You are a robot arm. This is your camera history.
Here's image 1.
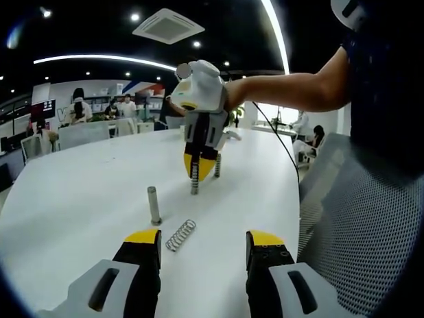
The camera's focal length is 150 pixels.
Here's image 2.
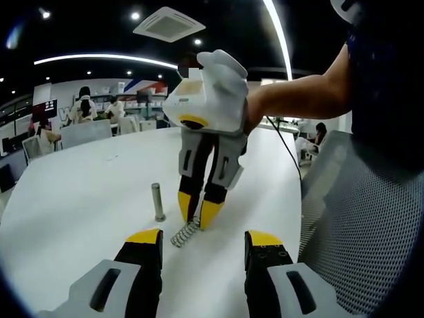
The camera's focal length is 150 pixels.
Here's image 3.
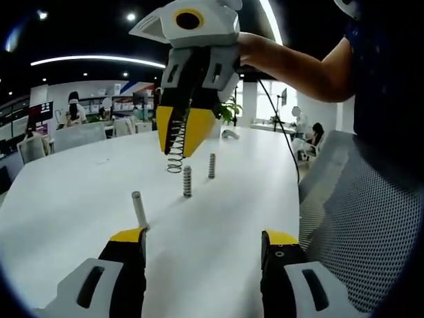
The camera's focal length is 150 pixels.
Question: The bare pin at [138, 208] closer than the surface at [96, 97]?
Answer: Yes

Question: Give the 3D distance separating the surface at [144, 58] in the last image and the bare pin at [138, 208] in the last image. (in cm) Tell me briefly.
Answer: Estimated: 456.9 centimeters.

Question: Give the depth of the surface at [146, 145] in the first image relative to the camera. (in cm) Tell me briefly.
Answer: Close to 69.2 centimeters.

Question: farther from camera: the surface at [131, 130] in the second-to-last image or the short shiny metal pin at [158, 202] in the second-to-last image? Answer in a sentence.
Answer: The surface at [131, 130] in the second-to-last image is further.

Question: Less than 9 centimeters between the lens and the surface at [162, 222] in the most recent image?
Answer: No

